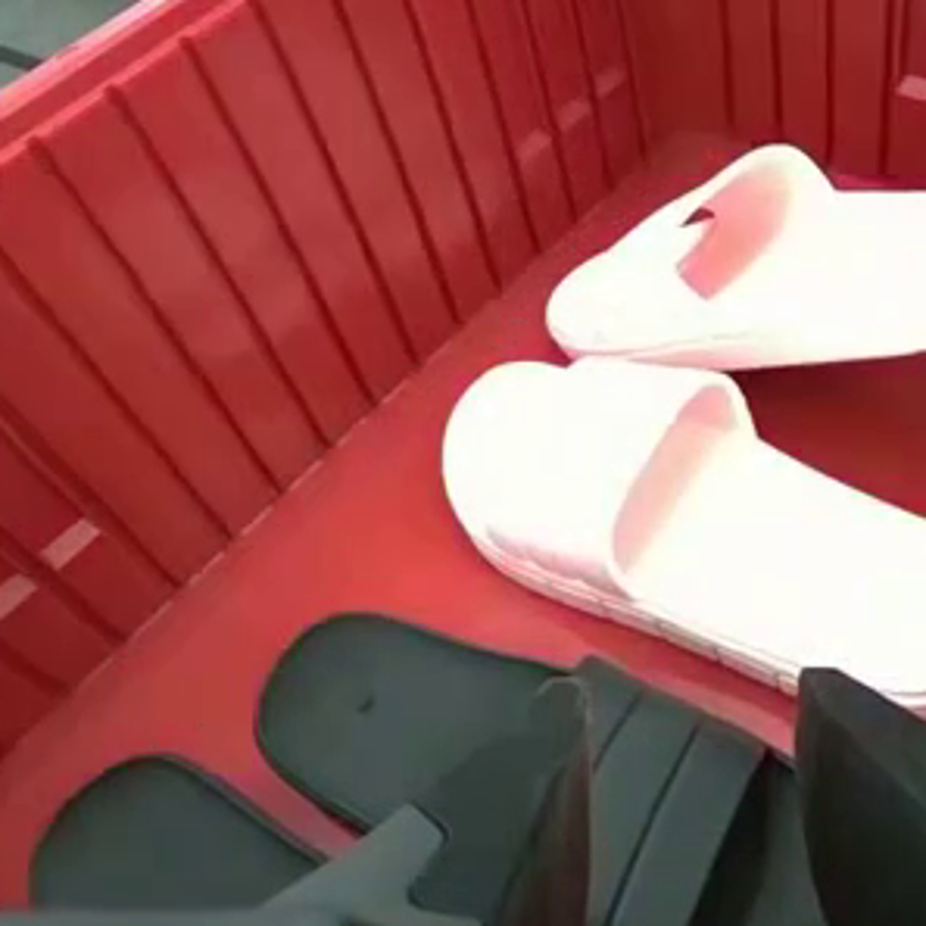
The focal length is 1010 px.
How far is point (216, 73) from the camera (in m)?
0.36
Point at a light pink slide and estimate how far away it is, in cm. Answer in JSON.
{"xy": [625, 500], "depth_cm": 36.4}
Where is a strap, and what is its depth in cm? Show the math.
Position in the image: (612, 406)
Edge pixels: (527, 559), (678, 368)
Span in pixels = sqrt((678 - 527)^2 + (559 - 368)^2) = 243 px
True span: about 9.4 cm
Depth = focal length * true span / span in pixels = 1010 * 9.4 / 243 = 39.1 cm
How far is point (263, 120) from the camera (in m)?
0.38
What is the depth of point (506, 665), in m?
0.37
